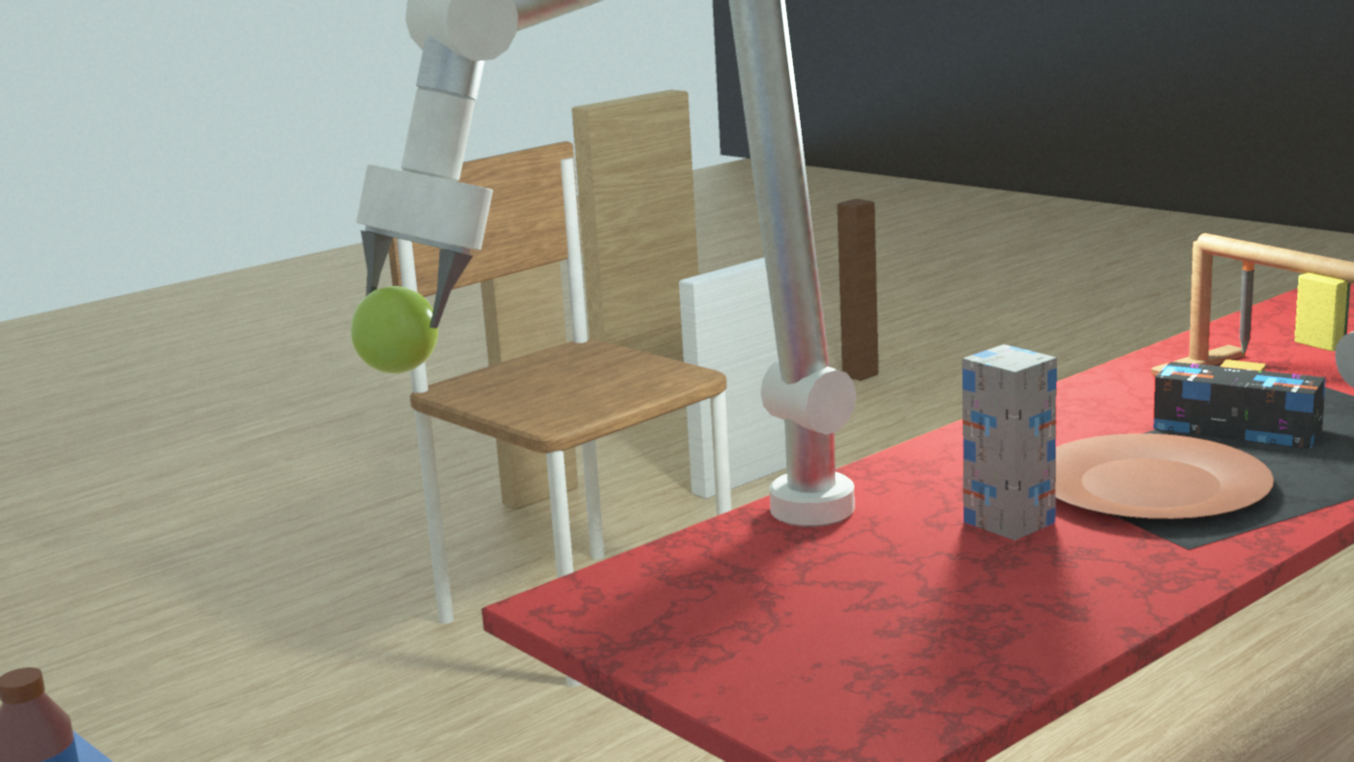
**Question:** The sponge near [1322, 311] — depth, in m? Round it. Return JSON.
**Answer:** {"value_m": 2.1}

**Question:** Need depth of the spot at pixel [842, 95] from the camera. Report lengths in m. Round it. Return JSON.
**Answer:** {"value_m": 7.1}

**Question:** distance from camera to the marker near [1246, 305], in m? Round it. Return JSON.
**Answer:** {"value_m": 2.2}

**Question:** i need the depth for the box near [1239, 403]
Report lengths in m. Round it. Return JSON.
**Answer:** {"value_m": 2.0}

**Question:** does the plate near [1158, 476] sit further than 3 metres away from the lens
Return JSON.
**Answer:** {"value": false}

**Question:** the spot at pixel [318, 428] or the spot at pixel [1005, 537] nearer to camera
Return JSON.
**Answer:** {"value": "spot at pixel [1005, 537]"}

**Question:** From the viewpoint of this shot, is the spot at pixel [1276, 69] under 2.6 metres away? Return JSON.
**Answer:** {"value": false}

